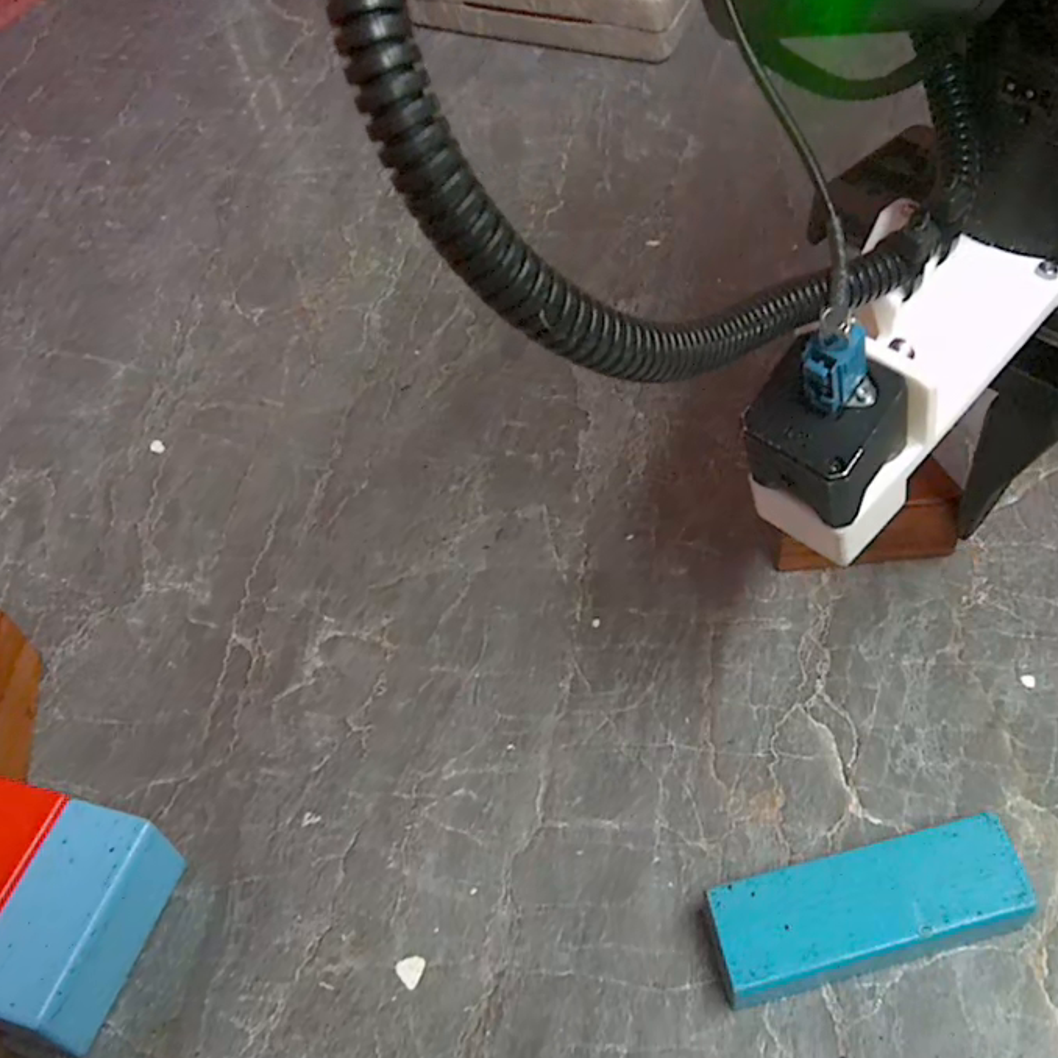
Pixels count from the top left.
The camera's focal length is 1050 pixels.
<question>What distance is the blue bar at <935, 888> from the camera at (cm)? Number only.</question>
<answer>30.0</answer>
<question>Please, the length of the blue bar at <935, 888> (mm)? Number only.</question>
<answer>90</answer>
